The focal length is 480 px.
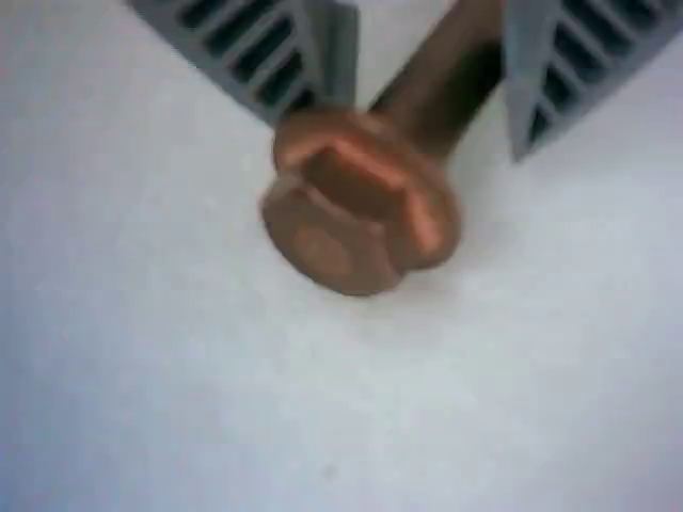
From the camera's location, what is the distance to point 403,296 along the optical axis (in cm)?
13.7

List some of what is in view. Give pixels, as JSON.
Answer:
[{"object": "bolt", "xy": [359, 209]}]

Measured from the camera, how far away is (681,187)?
4.97 inches

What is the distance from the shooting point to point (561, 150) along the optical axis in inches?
4.75

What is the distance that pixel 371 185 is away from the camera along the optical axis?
0.235ft

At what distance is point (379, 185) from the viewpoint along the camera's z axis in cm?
7.2
